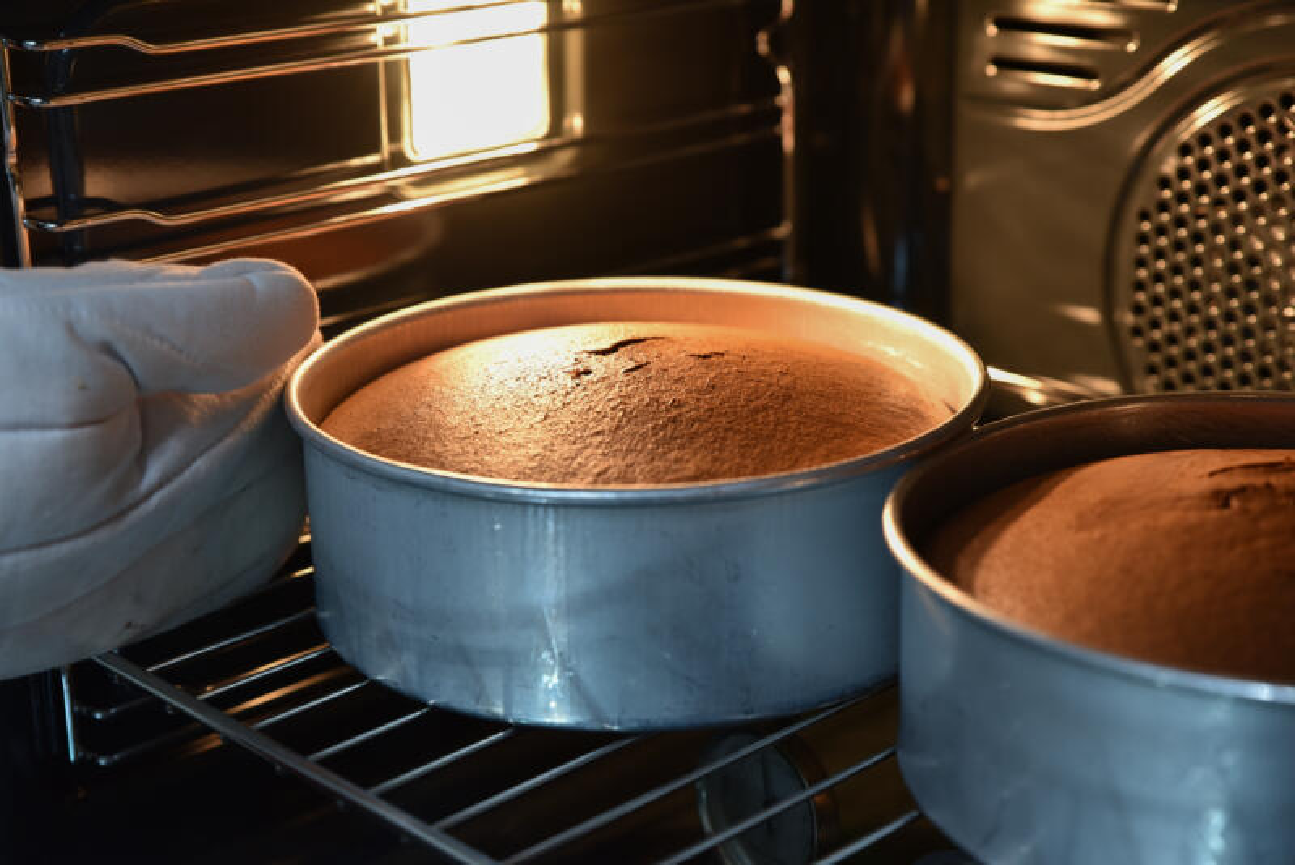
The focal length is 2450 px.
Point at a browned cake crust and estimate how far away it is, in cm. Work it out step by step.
Pixel: (633, 405)
Edge pixels: (322, 425), (944, 405)
Span in pixels = √((944 - 322)² + (425 - 405)²) = 622 px
Actual span ≈ 19.9 cm
Depth = focal length · actual span / span in pixels = 2450 · 19.9 / 622 = 78.4 cm
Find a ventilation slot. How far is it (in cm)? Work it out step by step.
Pixel: (1064, 33)
Edge pixels: (988, 25), (1137, 42)
Span in pixels = √((1137 - 988)² + (42 - 25)²) = 150 px
Actual span ≈ 5.6 cm
Depth = focal length · actual span / span in pixels = 2450 · 5.6 / 150 = 91.5 cm
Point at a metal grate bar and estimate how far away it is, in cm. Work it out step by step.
Pixel: (386, 177)
Edge pixels: (29, 229), (774, 106)
Span in pixels = √((774 - 29)² + (229 - 106)²) = 755 px
Actual span ≈ 26.8 cm
Depth = focal length · actual span / span in pixels = 2450 · 26.8 / 755 = 87.0 cm
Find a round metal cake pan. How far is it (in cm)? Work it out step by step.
Pixel: (617, 549)
Edge pixels: (316, 549), (972, 423)
Span in pixels = √((972 - 316)² + (549 - 423)²) = 668 px
Actual span ≈ 19.8 cm
Depth = focal length · actual span / span in pixels = 2450 · 19.8 / 668 = 72.6 cm
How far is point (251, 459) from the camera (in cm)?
78.6
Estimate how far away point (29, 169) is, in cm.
78.2
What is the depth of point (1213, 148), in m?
0.882
